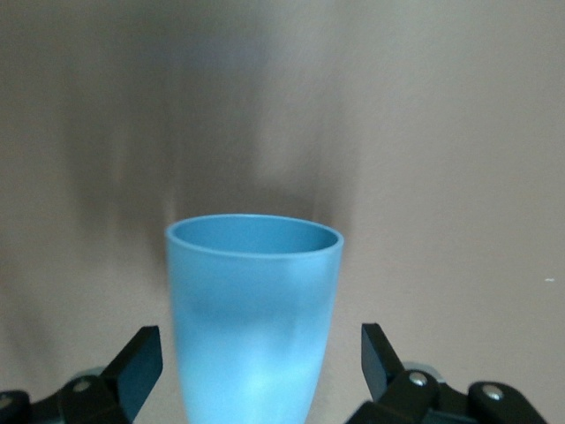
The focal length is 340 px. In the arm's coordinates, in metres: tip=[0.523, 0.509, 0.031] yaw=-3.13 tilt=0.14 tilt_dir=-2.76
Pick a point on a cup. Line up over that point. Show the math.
Cup: at (252, 309)
Spot straight below the gripper: (262, 337)
Error right in the picture ≈ -0.006 m
Error up in the picture ≈ 0.024 m
Picture right, in the arm's axes = (cos(yaw), sin(yaw)) = (cos(-3.13), sin(-3.13)) = (-1.000, -0.012)
Picture up, in the arm's axes = (-sin(yaw), cos(yaw)) = (0.012, -1.000)
Move = error right · picture right + error up · picture up = -0.006 · (-1.000, -0.012) + 0.024 · (0.012, -1.000) = (0.006, -0.024) m
Target = tip + move = (0.523, 0.509) + (0.006, -0.024) = (0.529, 0.485) m
Length of the move = √(0.006² + (-0.024)²) = 0.025 m
Lined up before moving (within 0.02 m)? 0.025 ≥ 0.02, so no
